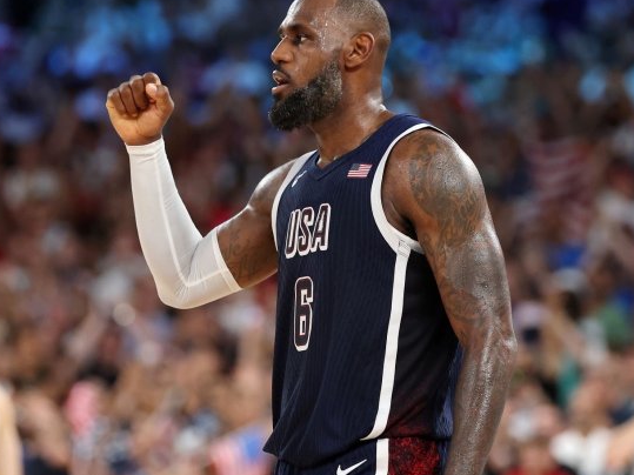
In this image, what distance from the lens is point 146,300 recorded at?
2620cm

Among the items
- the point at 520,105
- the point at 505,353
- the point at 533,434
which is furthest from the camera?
the point at 520,105

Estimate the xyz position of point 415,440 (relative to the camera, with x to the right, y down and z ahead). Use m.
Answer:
(0.25, 0.52, 7.89)

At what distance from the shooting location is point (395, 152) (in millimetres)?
8042

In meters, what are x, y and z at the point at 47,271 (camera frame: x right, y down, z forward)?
(-2.40, 0.30, 27.41)

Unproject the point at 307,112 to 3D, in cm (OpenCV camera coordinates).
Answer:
(-3, -34, 842)

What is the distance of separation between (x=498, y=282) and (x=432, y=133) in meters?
0.56

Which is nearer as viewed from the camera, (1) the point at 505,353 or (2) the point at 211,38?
(1) the point at 505,353

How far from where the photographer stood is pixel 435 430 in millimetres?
7895

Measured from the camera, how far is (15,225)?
29.4 m

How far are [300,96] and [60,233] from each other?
2056cm

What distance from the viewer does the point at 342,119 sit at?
853cm

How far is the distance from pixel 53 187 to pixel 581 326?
738 centimetres

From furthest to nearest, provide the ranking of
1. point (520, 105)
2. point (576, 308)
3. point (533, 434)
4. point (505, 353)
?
1. point (520, 105)
2. point (576, 308)
3. point (533, 434)
4. point (505, 353)

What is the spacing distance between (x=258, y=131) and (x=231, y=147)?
12.4 inches

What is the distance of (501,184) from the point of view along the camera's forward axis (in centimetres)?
2870

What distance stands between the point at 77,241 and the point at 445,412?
20.7 metres

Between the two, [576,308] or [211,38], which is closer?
[576,308]

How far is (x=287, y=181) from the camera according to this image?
8922 millimetres

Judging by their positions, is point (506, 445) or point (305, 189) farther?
point (506, 445)

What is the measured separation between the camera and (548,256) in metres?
26.6

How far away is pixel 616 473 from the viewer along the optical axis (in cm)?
1959

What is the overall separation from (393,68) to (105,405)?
32.8 feet
